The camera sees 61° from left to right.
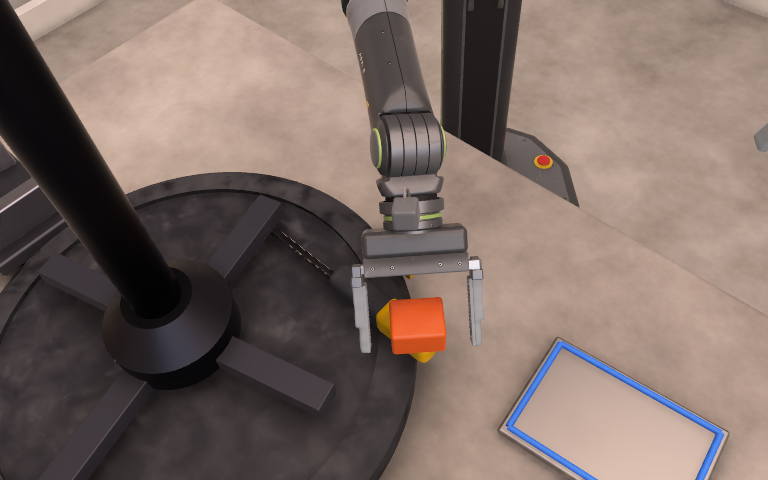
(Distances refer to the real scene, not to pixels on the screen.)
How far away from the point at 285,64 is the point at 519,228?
0.541 metres

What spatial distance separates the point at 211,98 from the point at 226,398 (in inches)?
23.38

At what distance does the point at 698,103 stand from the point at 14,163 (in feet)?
6.618

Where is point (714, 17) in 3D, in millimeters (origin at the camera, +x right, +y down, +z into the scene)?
(1224, -824, 2431)

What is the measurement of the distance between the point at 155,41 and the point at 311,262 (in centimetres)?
67.5

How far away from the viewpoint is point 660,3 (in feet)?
8.198

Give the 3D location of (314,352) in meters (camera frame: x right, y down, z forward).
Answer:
(-0.084, 0.136, 0.794)

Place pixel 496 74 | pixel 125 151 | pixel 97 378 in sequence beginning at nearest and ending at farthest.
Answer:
1. pixel 97 378
2. pixel 125 151
3. pixel 496 74

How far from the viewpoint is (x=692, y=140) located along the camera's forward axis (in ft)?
6.846

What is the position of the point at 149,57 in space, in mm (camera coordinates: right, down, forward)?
(-440, -342, 1231)

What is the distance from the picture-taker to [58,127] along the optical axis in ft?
1.626

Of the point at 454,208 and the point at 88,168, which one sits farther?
the point at 454,208

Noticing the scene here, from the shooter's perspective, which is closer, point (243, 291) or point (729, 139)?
point (243, 291)

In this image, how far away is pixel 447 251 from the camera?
2.256 feet

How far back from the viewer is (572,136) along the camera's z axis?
2.130 m

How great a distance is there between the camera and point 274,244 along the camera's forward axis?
35.12 inches

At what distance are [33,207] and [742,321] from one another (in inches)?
38.34

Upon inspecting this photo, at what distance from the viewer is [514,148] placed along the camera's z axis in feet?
5.787

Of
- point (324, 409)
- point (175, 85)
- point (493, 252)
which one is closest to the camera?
point (324, 409)

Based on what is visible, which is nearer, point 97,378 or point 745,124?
point 97,378

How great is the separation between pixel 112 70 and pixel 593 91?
5.271 feet

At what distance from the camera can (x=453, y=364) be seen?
83.2 centimetres

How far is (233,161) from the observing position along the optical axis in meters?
1.062
